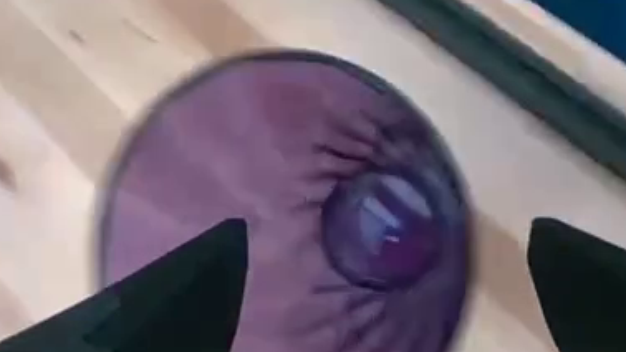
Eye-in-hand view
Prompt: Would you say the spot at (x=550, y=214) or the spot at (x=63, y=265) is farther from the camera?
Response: the spot at (x=63, y=265)

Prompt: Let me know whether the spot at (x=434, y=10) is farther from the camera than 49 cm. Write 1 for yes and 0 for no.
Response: 0

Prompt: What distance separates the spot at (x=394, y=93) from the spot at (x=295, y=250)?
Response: about 9.6 cm

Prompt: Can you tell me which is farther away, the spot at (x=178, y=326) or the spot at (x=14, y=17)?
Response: the spot at (x=14, y=17)

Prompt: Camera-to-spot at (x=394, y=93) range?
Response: about 27.1 cm

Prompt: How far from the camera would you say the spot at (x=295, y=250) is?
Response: about 27.9 cm

